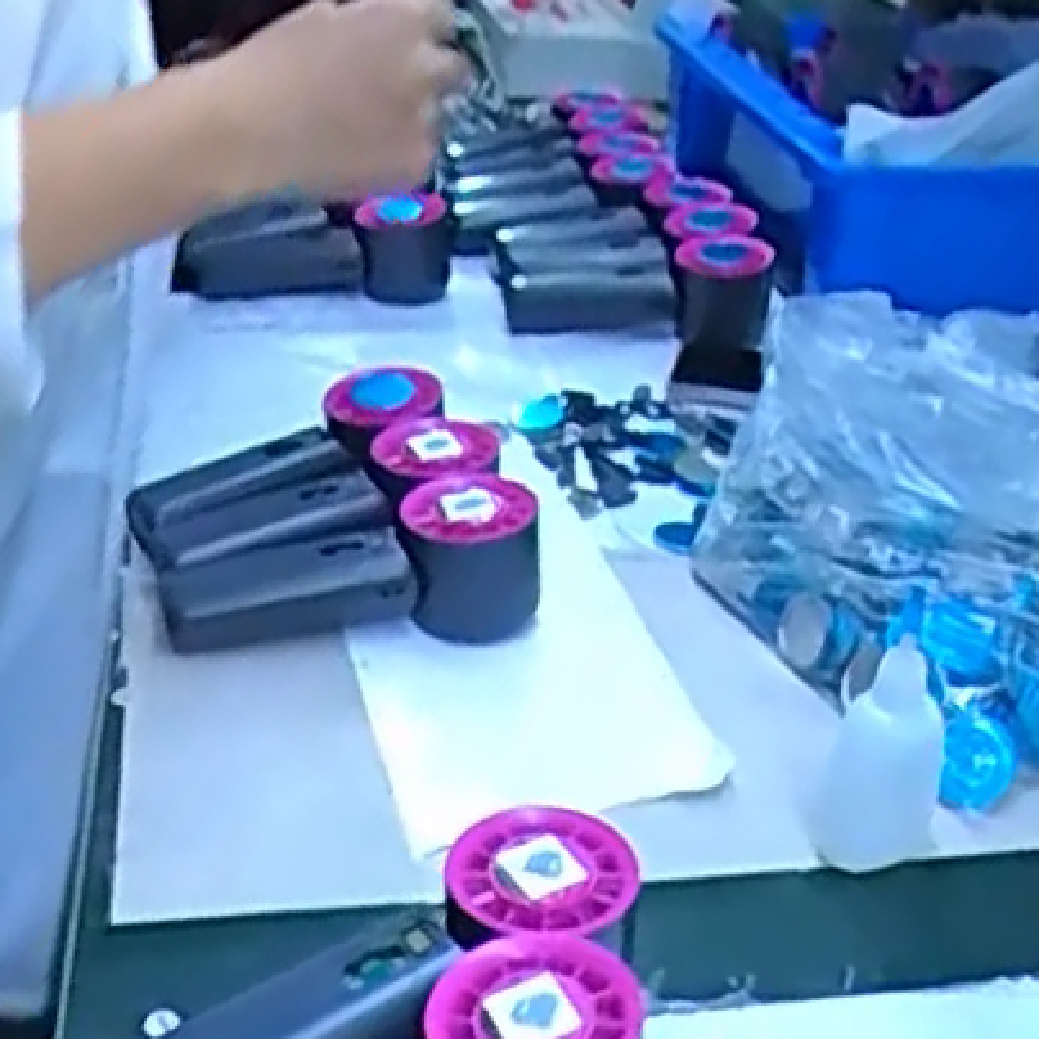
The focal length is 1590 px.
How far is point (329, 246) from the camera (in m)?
0.990
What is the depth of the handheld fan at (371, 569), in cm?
66.7
